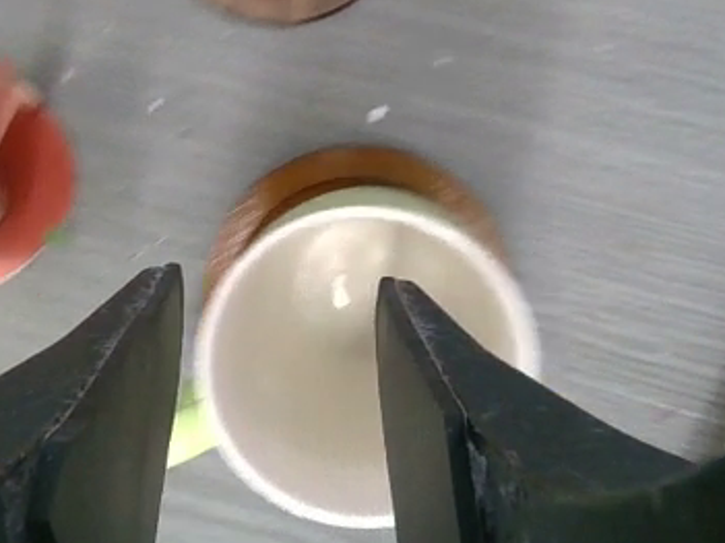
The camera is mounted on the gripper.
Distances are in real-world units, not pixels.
The distance separating the spot at column 643, row 199 and the spot at column 606, row 73 is roughly five centimetres.
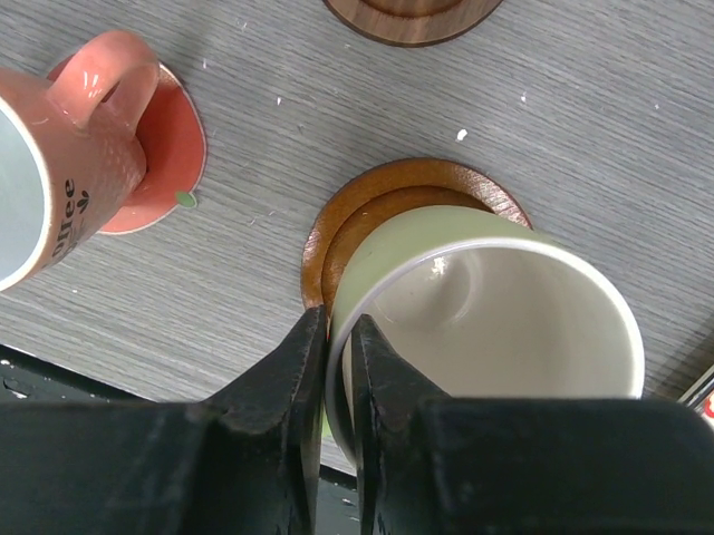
The distance separating the spot at column 92, row 240 and the spot at column 416, row 212 is roughly sixteen centimetres.
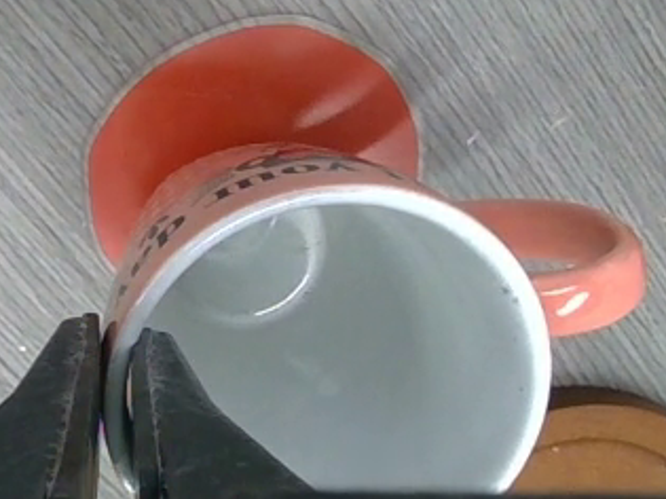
The distance separating the spot at column 13, row 225 and the spot at column 478, row 267 is roughly thirteen centimetres.
